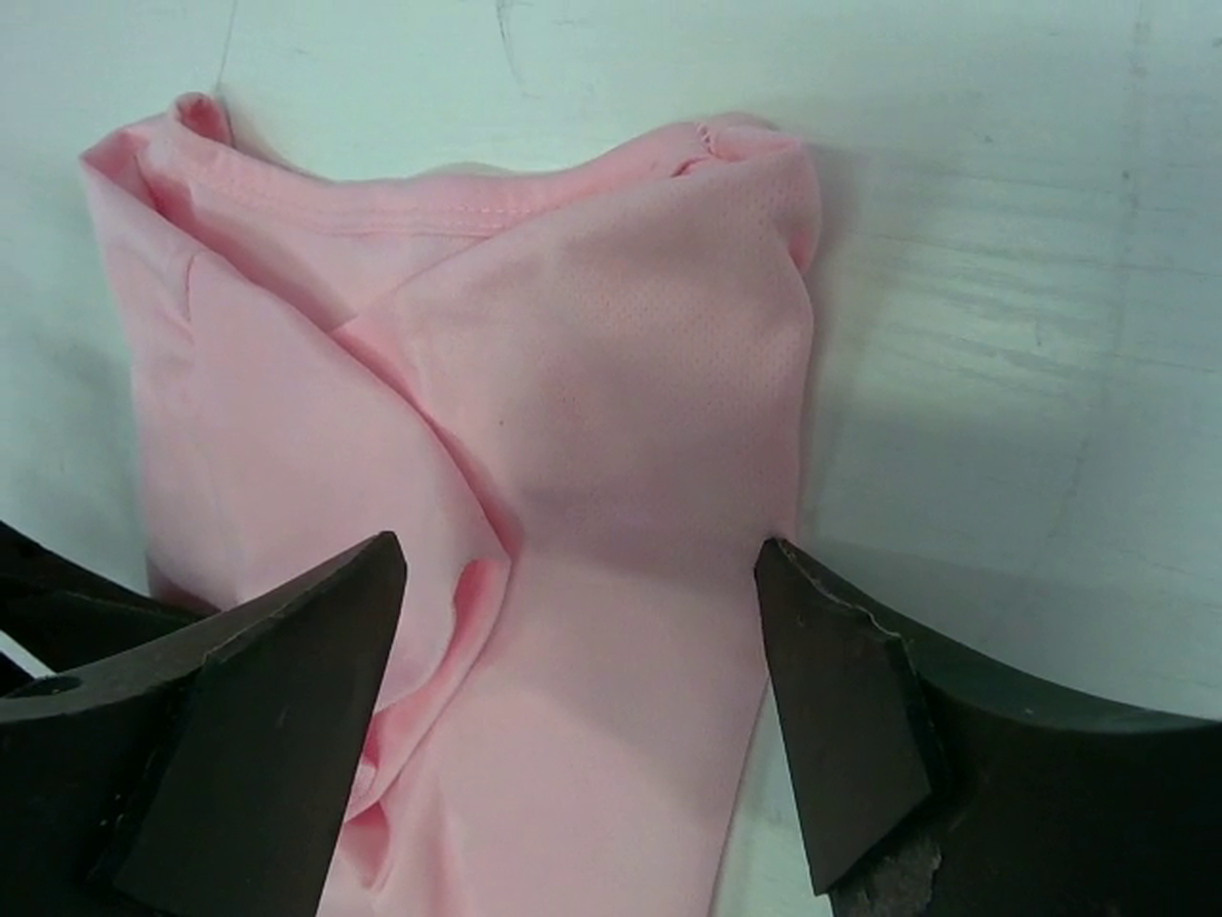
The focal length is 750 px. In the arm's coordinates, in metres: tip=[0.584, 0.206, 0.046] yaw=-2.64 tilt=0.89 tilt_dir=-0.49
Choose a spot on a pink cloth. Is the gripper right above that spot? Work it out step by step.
Pink cloth: pixel (531, 373)
Going straight down, the gripper lands at: (626, 535)
Gap right in the image ≈ -0.021 m
Gap up in the image ≈ 0.034 m
Image right, in the arm's axes = (cos(yaw), sin(yaw)) = (cos(-2.64), sin(-2.64)) = (-0.877, -0.481)
Image up, in the arm's axes = (-sin(yaw), cos(yaw)) = (0.481, -0.877)
Move = gap right · image right + gap up · image up = -0.021 · (-0.877, -0.481) + 0.034 · (0.481, -0.877) = (0.035, -0.020) m
Goal = tip + move = (0.584, 0.206) + (0.035, -0.020) = (0.619, 0.186) m
Distance to move = √(0.035² + (-0.020)²) = 0.040 m
Lined up (within 0.02 m)? 0.040 ≥ 0.02, so no
